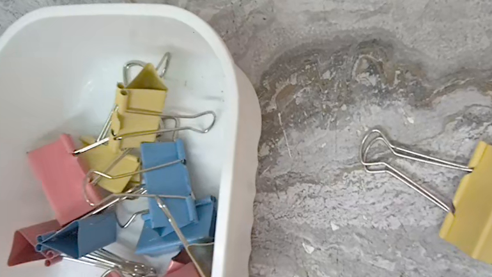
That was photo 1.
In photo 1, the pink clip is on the left.
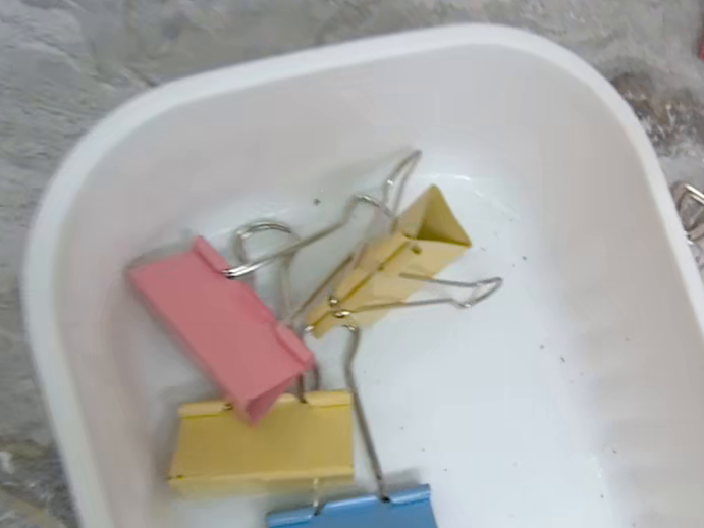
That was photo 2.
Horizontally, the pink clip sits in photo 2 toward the left.
